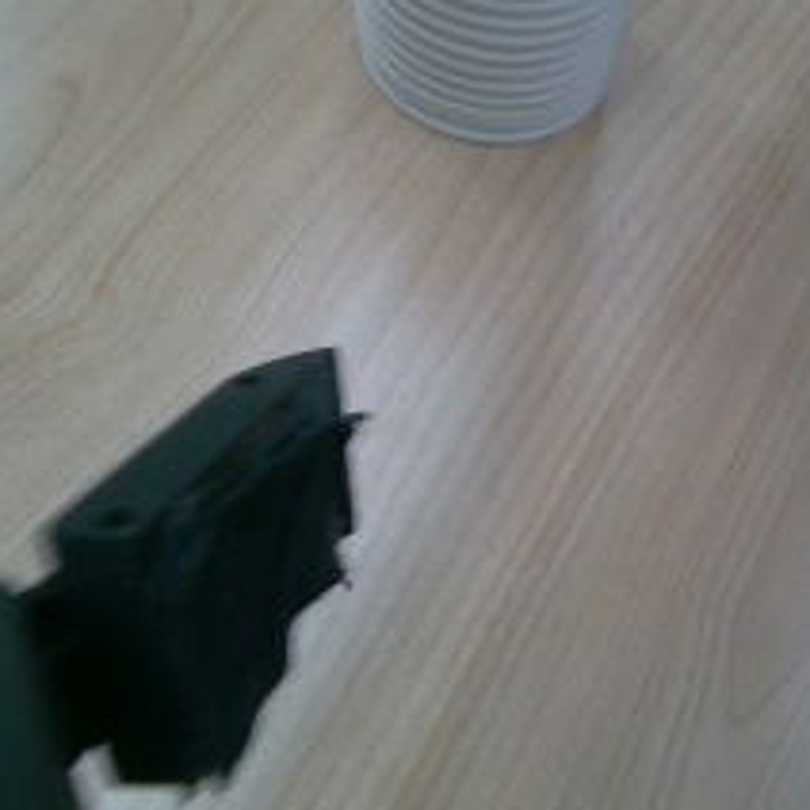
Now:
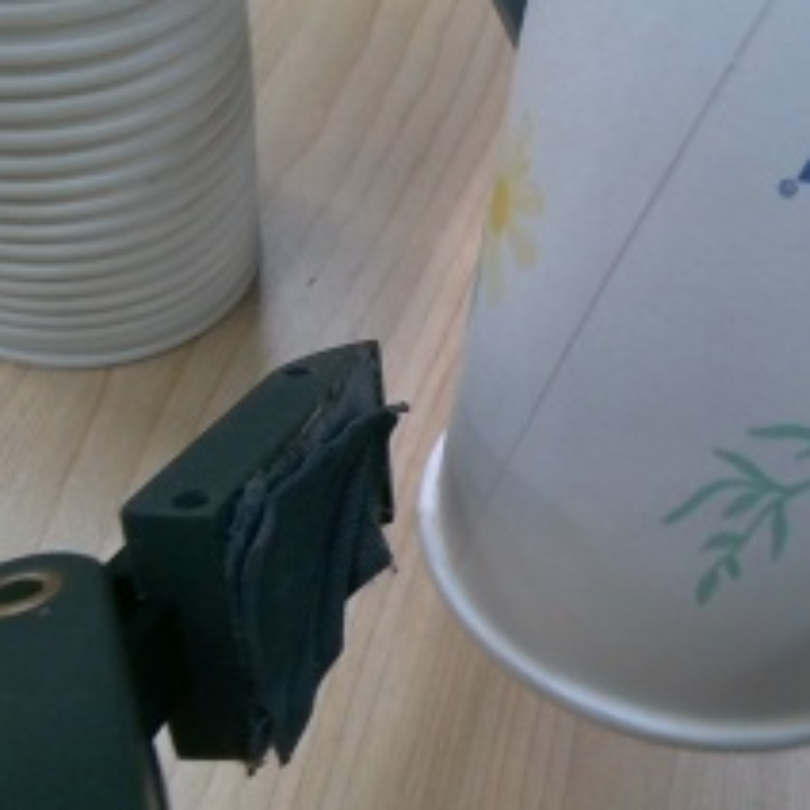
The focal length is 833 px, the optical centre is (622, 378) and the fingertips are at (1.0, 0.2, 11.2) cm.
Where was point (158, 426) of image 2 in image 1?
[512, 203]
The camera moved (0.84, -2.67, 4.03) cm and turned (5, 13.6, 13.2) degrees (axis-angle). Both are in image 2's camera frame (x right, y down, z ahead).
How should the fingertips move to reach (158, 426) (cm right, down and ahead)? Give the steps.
Match in image 1: (512, 203)
Lens distortion: small
Without the rotation = (512, 203) rotated by (-5, -13.6, -13.2) degrees = (273, 323)
Disparity in x = 273 − 158 = 115 px
Pixels from centre = 273 − 622 = -349 px
Depth = (focal length × move right − pixels from centre × move ahead) ÷ disparity = (833 × 0.84 − (-349) × 4.03) ÷ 115 = (699.72 − (-1406.47)) ÷ 115 = 2106.19 ÷ 115 = 18.3 cm
Right of the camera = (x − centre x) × depth ÷ focal length = (158 − 622) × 18.3 ÷ 833 = -10.2 cm
Down from the camera = (y − centre y) × depth ÷ focal length = (426 − 378) × 18.3 ÷ 833 = 1.1 cm
From the fingertips = (right, down, depth) − fingertips = (-10.2, 1.1, 18.3) − (1.0, 0.2, 11.2) = (-11.2, 0.9, 7.1) cm
Between the fingers? no
